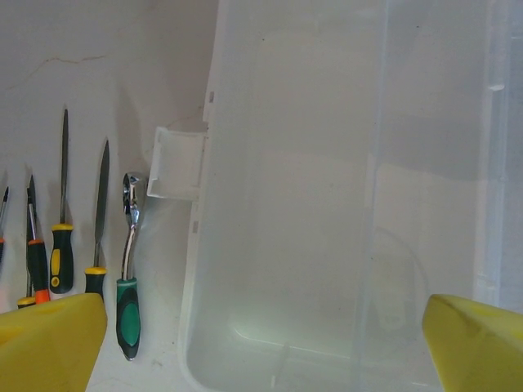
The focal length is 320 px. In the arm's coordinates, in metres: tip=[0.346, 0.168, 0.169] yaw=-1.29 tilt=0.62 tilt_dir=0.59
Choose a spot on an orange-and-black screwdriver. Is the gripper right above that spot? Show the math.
Orange-and-black screwdriver: at (37, 256)
Going straight down, the gripper lands at: (305, 266)
Gap right in the image ~ -0.242 m
Gap up in the image ~ 0.001 m
Image right, in the arm's axes = (cos(yaw), sin(yaw)) = (cos(-1.29), sin(-1.29)) = (0.277, -0.961)
Image up, in the arm's axes = (-sin(yaw), cos(yaw)) = (0.961, 0.277)
Move = gap right * image right + gap up * image up = -0.242 * (0.277, -0.961) + 0.001 * (0.961, 0.277) = (-0.066, 0.233) m
New position = tip + move = (0.346, 0.168) + (-0.066, 0.233) = (0.280, 0.401) m
Distance to move = sqrt((-0.066)**2 + 0.233**2) = 0.242 m
Lined up (within 0.02 m)? 0.242 >= 0.02, so no
